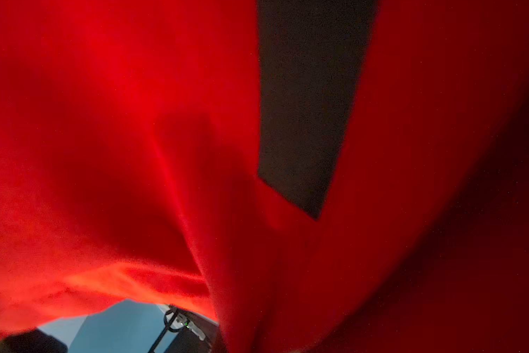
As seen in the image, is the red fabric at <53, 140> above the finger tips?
Yes.
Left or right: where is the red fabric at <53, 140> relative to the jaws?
It's left for the red fabric at <53, 140>.
